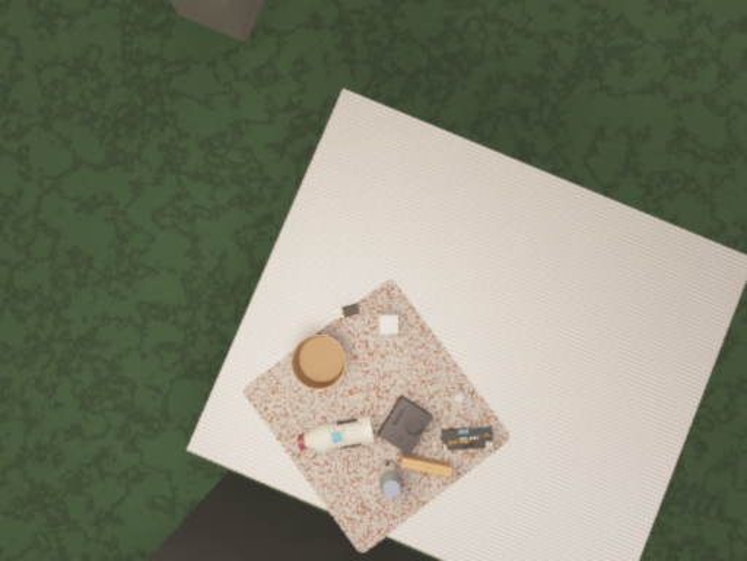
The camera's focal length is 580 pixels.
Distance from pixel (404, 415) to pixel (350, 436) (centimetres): 10.9 centimetres
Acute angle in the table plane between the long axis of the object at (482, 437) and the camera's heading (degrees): 86 degrees
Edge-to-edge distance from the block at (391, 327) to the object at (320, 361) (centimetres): 7.6 centimetres
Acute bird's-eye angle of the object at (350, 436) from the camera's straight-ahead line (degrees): 79 degrees
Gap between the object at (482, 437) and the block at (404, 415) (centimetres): 3.2 centimetres
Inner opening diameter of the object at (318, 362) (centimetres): 9.9 centimetres
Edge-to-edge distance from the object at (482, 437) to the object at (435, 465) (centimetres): 2.1 centimetres
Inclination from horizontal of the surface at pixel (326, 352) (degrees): 0 degrees
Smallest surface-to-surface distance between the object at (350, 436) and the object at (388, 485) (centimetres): 4.5 centimetres
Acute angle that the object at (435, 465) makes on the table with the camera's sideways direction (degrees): 12 degrees
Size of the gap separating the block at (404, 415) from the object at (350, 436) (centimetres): 0.9 centimetres
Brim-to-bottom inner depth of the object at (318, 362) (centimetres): 7.4 centimetres
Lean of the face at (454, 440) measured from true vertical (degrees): 90 degrees
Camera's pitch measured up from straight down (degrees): 3 degrees
